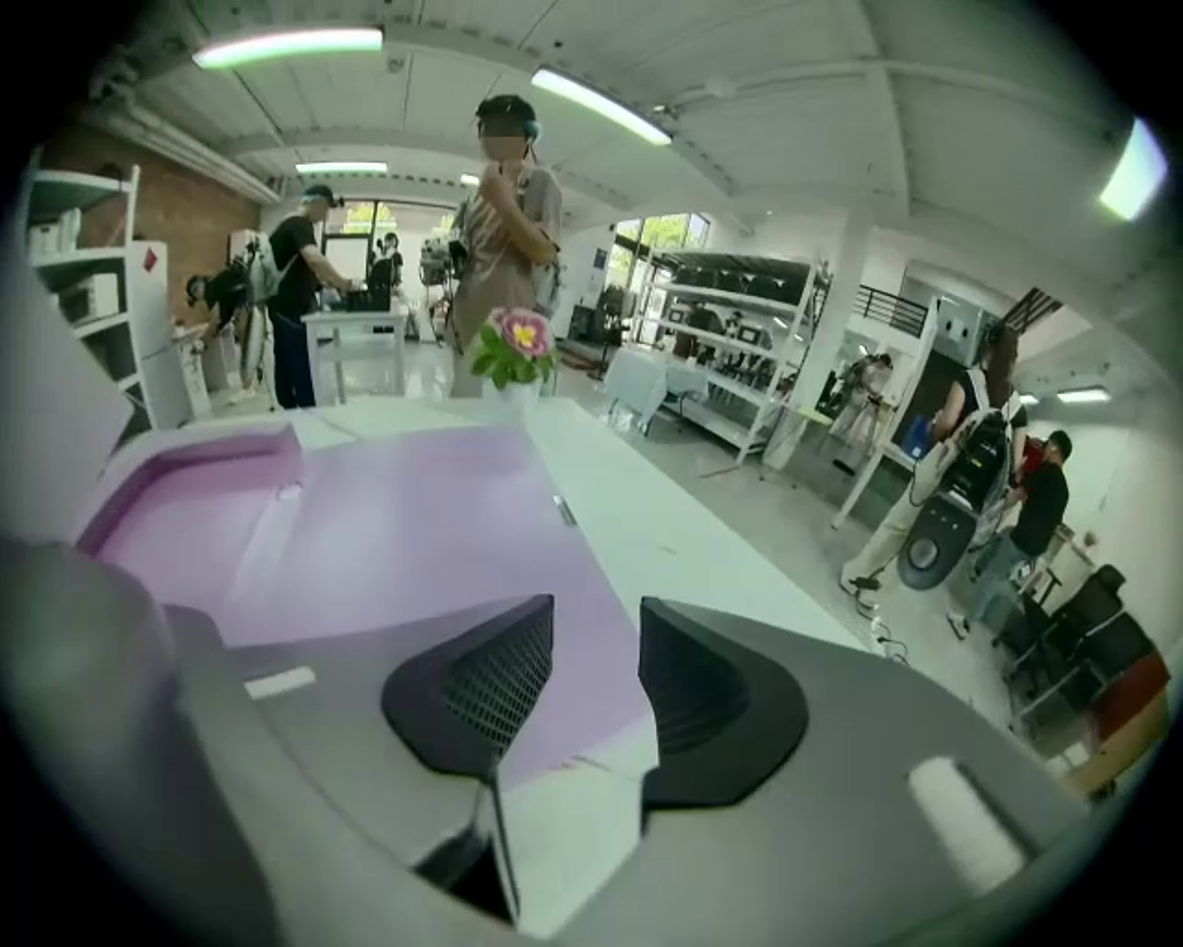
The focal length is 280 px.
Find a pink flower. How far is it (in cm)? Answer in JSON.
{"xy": [527, 333], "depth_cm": 33.2}
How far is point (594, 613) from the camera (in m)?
0.196
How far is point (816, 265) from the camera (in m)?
1.581
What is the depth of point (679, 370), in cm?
227.5
